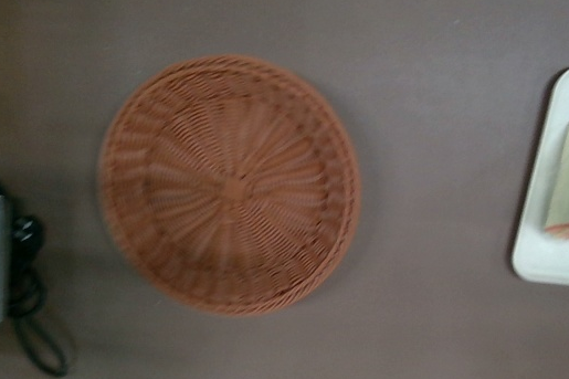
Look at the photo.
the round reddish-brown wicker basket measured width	29.1 cm
